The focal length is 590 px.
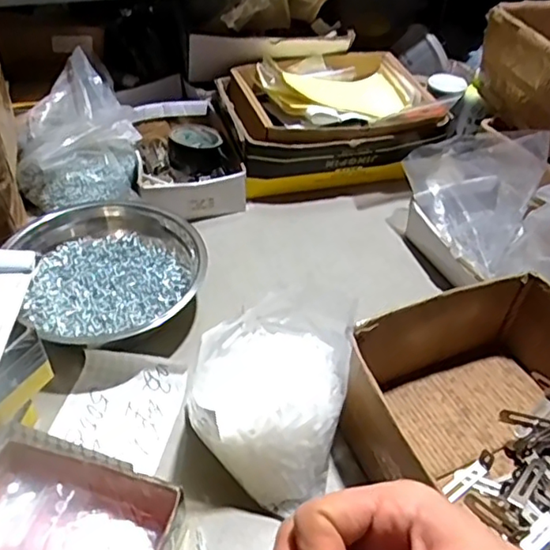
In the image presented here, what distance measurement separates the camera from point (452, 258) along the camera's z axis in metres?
0.774

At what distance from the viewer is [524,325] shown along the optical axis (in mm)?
679

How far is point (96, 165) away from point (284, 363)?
1.485 feet

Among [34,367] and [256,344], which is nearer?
[34,367]

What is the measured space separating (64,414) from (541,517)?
491mm

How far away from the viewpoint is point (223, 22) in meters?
0.941

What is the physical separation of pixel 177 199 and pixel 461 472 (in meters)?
0.522

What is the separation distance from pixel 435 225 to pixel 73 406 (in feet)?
1.703

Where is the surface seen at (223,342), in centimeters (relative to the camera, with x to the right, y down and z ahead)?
(-5.4, 7.1, 61.6)

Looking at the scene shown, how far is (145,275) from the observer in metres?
0.774

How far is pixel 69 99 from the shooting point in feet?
2.875

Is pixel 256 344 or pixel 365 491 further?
pixel 256 344

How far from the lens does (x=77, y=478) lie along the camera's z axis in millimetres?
529

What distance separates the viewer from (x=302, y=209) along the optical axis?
0.930 metres

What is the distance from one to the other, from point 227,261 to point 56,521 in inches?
15.99

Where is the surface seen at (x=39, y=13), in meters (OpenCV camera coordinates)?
(-0.382, -0.423, 0.951)

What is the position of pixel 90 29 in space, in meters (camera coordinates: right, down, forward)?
(-0.310, -0.412, 0.985)

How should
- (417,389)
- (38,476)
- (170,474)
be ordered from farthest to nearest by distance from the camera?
(417,389) → (170,474) → (38,476)

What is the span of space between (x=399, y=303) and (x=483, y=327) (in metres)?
0.137

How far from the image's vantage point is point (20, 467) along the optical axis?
532 millimetres

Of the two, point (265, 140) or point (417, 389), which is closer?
point (417, 389)

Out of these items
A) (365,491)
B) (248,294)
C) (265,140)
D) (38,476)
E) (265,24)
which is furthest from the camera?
(265,24)

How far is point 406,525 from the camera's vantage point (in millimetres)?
252
